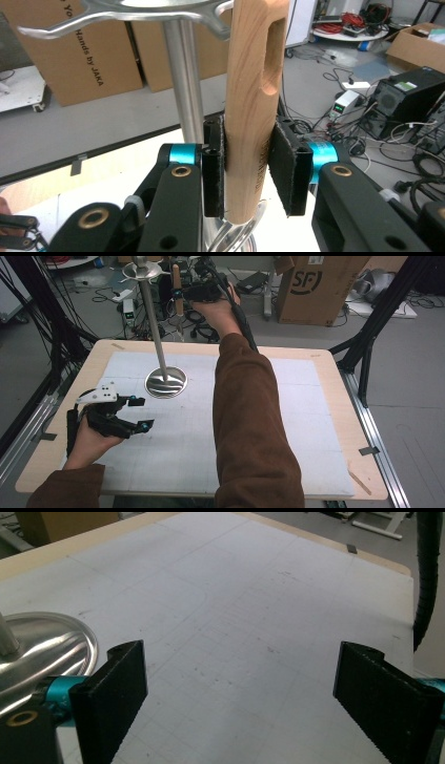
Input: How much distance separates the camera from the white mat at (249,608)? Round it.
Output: 0.36 m
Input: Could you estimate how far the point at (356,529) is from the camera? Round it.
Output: 2.92 m
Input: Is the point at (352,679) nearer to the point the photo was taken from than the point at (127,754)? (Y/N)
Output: Y
